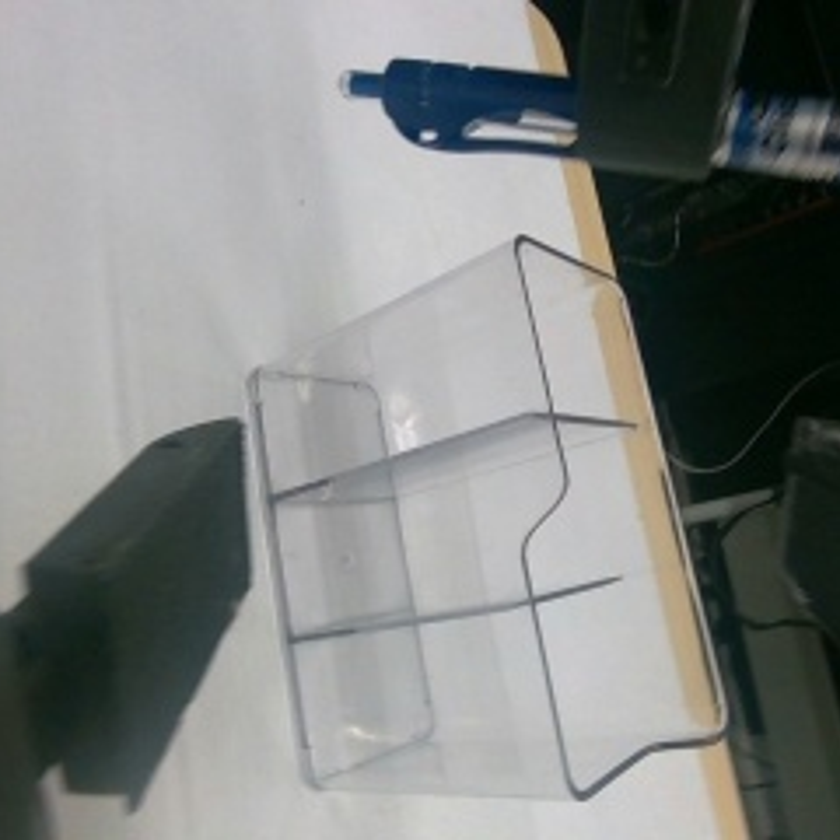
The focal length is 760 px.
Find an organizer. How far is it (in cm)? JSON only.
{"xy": [495, 645], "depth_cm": 17.3}
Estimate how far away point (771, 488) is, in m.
1.575
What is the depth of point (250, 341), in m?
0.240
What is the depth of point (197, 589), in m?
0.077
